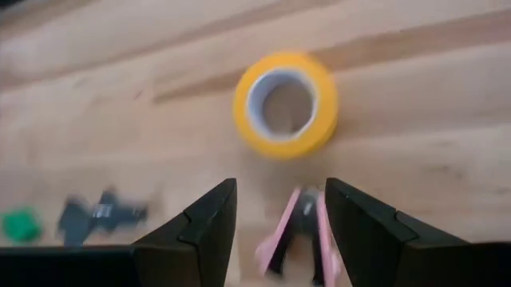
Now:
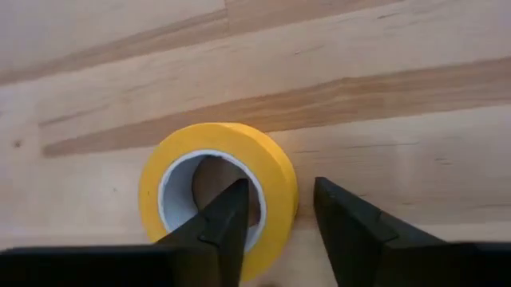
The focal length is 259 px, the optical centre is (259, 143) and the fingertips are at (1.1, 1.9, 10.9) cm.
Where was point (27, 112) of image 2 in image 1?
[146, 74]
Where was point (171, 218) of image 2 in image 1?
[254, 119]
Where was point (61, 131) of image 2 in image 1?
[170, 84]
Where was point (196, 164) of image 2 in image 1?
[269, 89]
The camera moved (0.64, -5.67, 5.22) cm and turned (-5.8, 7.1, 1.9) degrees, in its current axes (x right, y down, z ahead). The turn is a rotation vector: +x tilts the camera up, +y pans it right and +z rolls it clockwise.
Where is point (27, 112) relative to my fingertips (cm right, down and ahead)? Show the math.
Same point in image 1: (146, 74)
Lens distortion: small
Without the rotation = (146, 74) rotated by (5.8, -7.1, -1.9) degrees = (98, 44)
Parallax in x = 98 - 27 = 71 px
Pixels from centre = 98 - 259 = -161 px
Depth = (focal length * move right - pixels from centre * move ahead) / parallax = (259 * 0.64 - (-161) * 5.22) / 71 = (165.76 - (-840.42)) / 71 = 1006.18 / 71 = 14.2 cm
Right of the camera ≈ -13.0 cm
Down from the camera ≈ -1.7 cm
From the fingertips = (right, down, depth) - fingertips = (-13.0, -1.7, 14.2) - (1.1, 1.9, 10.9) = (-14.1, -3.6, 3.3) cm
Between the fingers? no
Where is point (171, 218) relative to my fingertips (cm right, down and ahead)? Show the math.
Same point in image 1: (254, 119)
Lens distortion: small
Without the rotation = (254, 119) rotated by (5.8, -7.1, -1.9) degrees = (220, 93)
Parallax in y = 93 - 218 = -125 px
Pixels from centre = 93 - 143 = -50 px
Depth = (focal length * move down - pixels from centre * move ahead) / parallax = (259 * (-5.67) - (-50) * 5.22) / (-125) = (-1468.53 - (-261)) / (-125) = -1207.53 / (-125) = 9.7 cm
Right of the camera = (x - centre x) * depth / focal length = (171 - 259) * 9.7 / 259 = -3.3 cm
Down from the camera = (y - centre y) * depth / focal length = (218 - 143) * 9.7 / 259 = 2.8 cm
From the fingertips = (right, down, depth) - fingertips = (-3.3, 2.8, 9.7) - (1.1, 1.9, 10.9) = (-4.4, 0.9, -1.2) cm
Between the fingers? maybe
